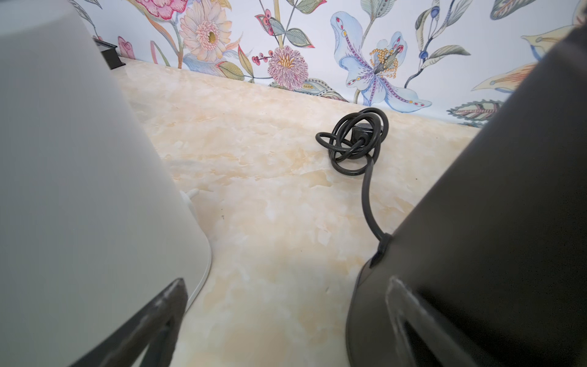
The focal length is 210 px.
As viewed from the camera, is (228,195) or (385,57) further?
(385,57)

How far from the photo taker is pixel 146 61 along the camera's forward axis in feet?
1.781

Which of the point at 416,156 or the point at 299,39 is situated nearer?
the point at 416,156

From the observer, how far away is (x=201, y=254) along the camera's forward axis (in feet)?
0.593

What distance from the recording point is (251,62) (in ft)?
1.515

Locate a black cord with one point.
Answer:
(355, 142)

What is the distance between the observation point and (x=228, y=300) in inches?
7.05

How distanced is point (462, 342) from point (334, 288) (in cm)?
13.8

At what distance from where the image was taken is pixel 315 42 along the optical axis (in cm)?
39.8

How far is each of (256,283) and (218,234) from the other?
6.5 cm

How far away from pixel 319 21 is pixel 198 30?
266 millimetres

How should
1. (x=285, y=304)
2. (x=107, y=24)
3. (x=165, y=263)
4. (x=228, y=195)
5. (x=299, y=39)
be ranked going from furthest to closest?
1. (x=107, y=24)
2. (x=299, y=39)
3. (x=228, y=195)
4. (x=285, y=304)
5. (x=165, y=263)

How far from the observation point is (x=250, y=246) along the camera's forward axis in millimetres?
212

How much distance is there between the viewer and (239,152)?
0.306 meters

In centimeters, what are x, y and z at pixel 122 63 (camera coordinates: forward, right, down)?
(49.2, -39.5, -25.2)

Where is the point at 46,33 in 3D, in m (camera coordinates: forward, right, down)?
(0.063, -0.075, -0.041)

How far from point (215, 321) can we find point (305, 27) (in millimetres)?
442

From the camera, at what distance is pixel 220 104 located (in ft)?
1.287
